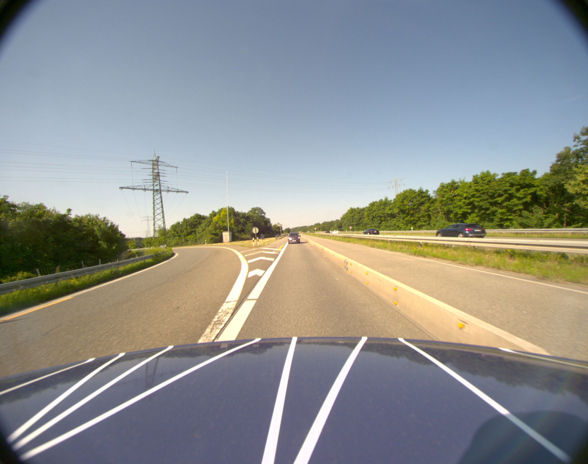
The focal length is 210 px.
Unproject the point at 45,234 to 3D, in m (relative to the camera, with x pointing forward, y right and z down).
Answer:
(14.64, -17.70, -0.01)

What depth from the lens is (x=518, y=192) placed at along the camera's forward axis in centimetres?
2366

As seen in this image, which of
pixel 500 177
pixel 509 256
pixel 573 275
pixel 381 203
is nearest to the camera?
pixel 573 275

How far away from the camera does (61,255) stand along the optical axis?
15.2 m

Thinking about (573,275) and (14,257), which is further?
(14,257)

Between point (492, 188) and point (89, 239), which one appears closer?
point (89, 239)

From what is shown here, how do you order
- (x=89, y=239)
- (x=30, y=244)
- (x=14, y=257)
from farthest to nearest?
(x=89, y=239)
(x=30, y=244)
(x=14, y=257)

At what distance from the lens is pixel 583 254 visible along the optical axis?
5.48 metres

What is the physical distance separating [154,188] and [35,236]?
2769 inches

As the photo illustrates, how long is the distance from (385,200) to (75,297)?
59059 millimetres

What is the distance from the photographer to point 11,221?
37.2 ft

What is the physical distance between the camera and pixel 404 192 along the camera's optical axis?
150 feet

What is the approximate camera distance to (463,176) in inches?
1303

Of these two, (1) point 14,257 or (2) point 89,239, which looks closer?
(1) point 14,257

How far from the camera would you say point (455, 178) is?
33.7 metres

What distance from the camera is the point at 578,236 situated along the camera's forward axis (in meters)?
15.6

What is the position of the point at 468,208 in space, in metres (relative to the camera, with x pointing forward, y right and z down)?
(30.08, 25.22, -3.73)

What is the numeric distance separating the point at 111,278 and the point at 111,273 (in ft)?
1.25

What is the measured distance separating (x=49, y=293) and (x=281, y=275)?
768cm

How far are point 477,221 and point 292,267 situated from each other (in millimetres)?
33066

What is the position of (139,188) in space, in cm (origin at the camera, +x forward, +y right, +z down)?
(6966, -5249, -1543)

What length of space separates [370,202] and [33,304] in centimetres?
6702

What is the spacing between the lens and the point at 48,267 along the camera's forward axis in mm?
11918
